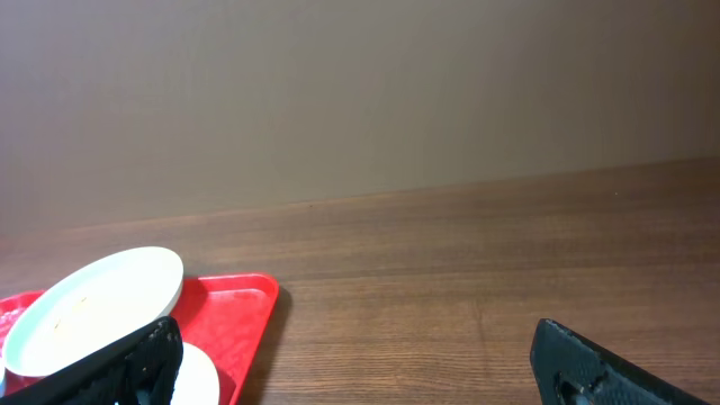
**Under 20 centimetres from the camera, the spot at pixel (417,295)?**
no

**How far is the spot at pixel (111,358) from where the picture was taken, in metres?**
Maybe 0.070 metres.

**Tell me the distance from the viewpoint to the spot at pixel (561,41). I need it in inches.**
19.9 inches.

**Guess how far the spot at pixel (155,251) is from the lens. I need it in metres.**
0.471 metres from the camera.

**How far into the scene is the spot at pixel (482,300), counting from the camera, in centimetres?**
The depth is 36.0 centimetres.

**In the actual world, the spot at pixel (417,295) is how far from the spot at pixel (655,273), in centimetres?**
Best guess: 23.3 centimetres.

